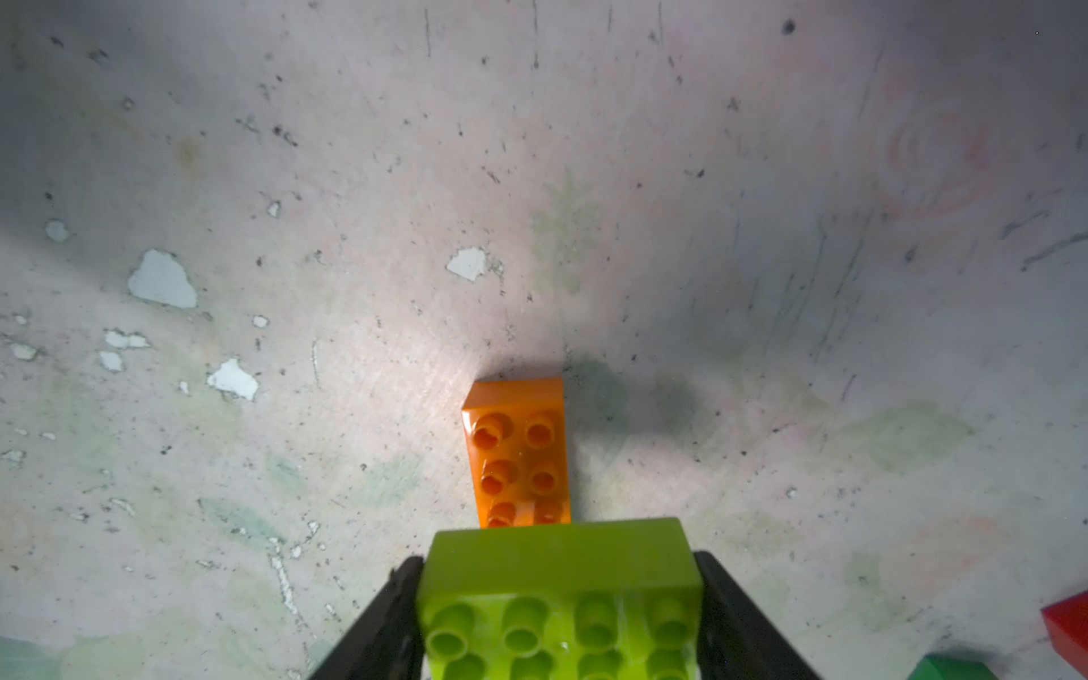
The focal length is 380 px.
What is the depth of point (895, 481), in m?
0.148
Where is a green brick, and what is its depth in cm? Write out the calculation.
Pixel: (549, 600)
Edge pixels: (416, 599), (701, 599)
Span in the image = 701 - 416 = 285 px
Actual span ≈ 5.4 cm
Depth = focal length * actual span / span in the image = 380 * 5.4 / 285 = 7.2 cm
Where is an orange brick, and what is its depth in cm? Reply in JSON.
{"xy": [511, 414], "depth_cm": 10.4}
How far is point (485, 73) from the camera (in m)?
0.107
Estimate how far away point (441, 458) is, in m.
0.147
